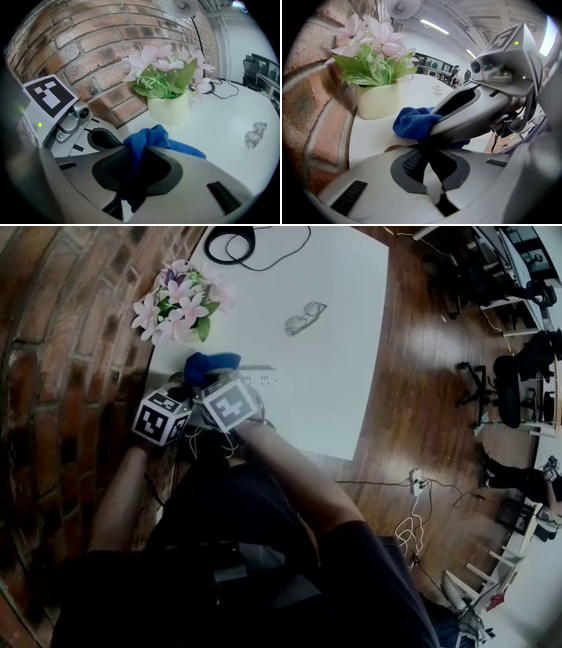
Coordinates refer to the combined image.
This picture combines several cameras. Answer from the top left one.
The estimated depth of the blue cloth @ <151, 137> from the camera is 108 mm.
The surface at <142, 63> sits 108 mm from the camera.
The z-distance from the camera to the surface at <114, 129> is 131 mm.
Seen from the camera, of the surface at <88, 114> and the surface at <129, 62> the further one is the surface at <129, 62>.
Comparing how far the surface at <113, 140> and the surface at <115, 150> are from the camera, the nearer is the surface at <115, 150>.
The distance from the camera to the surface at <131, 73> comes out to 122 mm.
